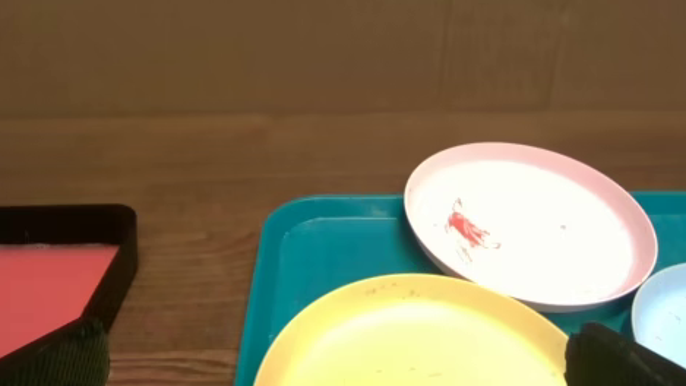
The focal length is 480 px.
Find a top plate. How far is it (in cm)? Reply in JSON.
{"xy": [528, 224], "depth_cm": 38.7}
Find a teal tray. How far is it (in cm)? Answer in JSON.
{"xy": [335, 240], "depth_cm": 38.2}
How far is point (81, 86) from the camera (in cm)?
60.6
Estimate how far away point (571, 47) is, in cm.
59.8
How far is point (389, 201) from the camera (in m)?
0.412
